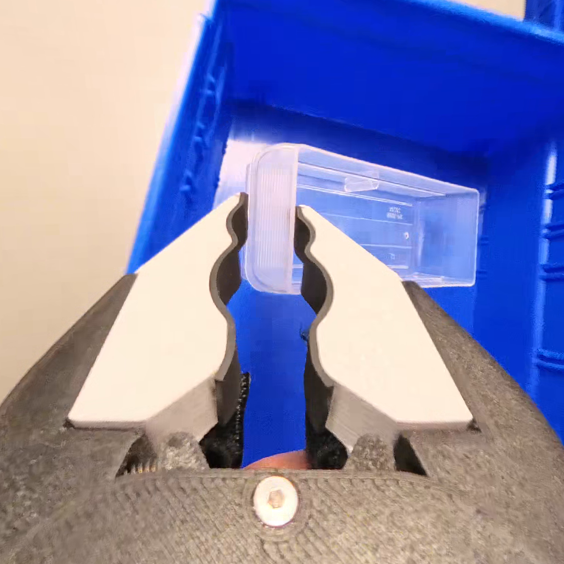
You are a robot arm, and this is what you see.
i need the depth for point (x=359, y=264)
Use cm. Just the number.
10
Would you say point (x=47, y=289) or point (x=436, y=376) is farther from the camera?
point (x=47, y=289)
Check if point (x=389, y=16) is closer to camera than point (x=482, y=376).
no
